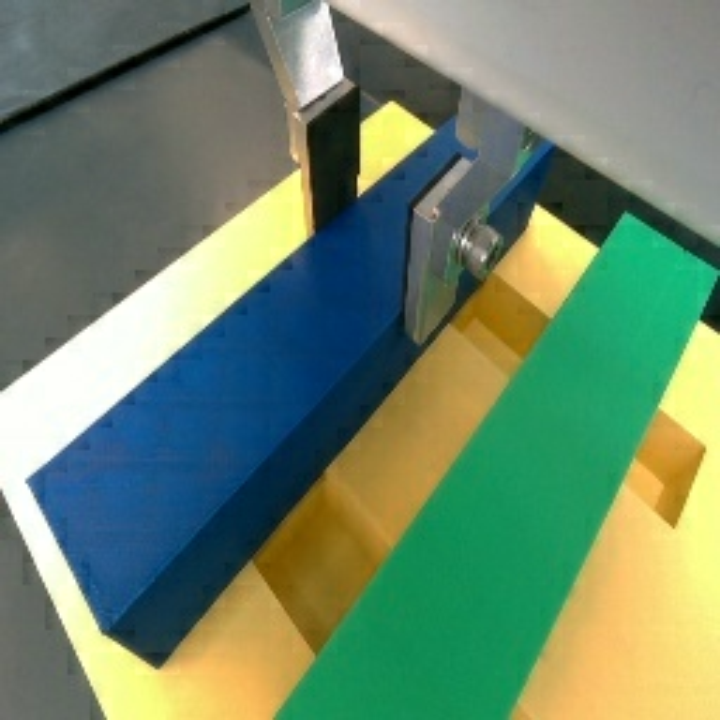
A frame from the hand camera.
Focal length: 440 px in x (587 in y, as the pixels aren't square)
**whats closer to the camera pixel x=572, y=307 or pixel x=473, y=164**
pixel x=473, y=164

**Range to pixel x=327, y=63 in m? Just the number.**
0.140

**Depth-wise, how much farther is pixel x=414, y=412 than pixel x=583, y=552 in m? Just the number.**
0.049

